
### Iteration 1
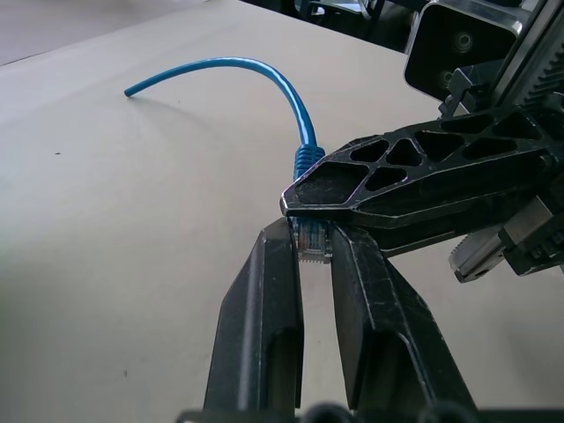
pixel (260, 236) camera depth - 85 mm.

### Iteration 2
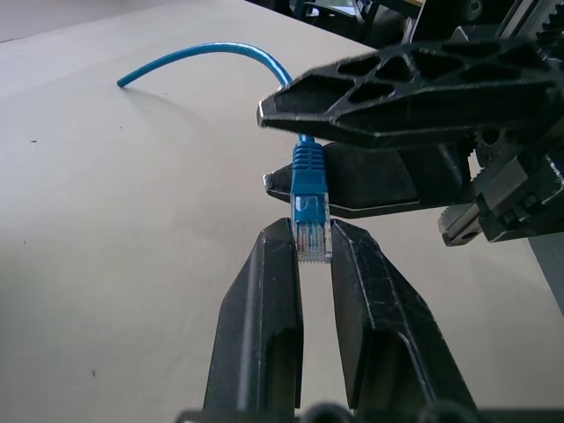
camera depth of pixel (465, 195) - 116 mm.
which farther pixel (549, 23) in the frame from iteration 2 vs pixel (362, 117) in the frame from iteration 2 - Pixel (549, 23) in the frame from iteration 2.
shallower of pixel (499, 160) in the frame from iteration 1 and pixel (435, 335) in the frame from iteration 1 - Pixel (435, 335) in the frame from iteration 1.
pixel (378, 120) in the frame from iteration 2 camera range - 69 mm.
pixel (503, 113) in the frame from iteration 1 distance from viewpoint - 98 mm.
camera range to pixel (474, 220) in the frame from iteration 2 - 125 mm.
